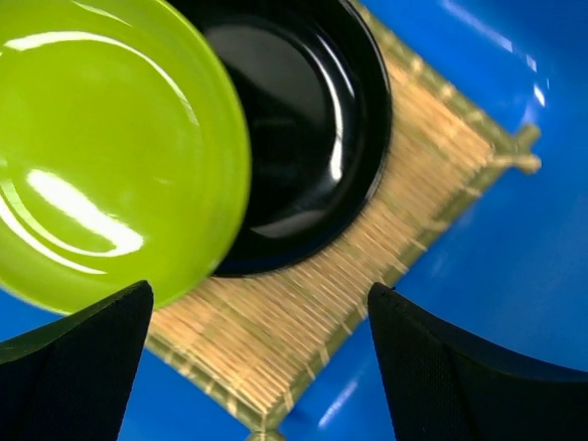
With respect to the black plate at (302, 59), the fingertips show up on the left side of the frame.
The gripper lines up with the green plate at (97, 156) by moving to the left.
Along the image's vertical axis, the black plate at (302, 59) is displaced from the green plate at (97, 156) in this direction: up.
